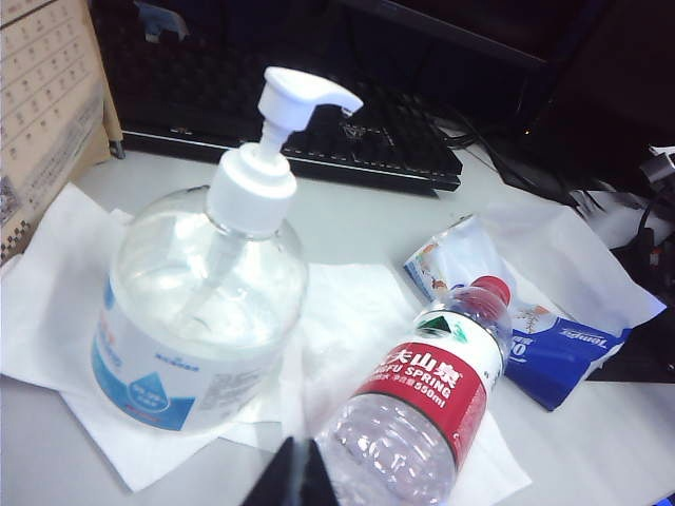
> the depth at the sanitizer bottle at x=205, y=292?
Approximately 7.2 inches.
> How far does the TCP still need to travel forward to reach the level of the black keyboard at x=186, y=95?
Approximately 13.1 inches.
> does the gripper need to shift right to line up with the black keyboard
No.
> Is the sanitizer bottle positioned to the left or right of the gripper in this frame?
Left.
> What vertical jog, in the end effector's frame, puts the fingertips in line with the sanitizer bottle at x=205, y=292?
0.9 inches down.
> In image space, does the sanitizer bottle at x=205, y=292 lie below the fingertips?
No.
